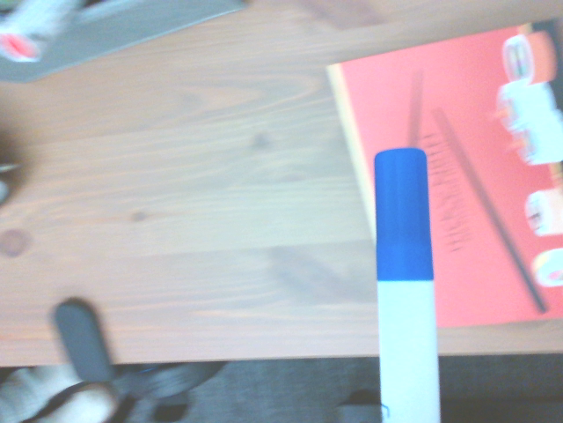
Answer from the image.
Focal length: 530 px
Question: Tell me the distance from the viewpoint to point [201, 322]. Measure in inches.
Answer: 16.2 inches

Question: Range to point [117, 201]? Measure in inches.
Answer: 15.8 inches

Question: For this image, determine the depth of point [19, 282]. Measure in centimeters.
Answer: 43.5 centimeters

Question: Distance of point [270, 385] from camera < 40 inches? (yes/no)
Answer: no

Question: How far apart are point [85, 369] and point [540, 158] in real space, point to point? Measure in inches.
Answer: 14.4 inches

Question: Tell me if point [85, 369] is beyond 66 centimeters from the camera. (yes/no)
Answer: no

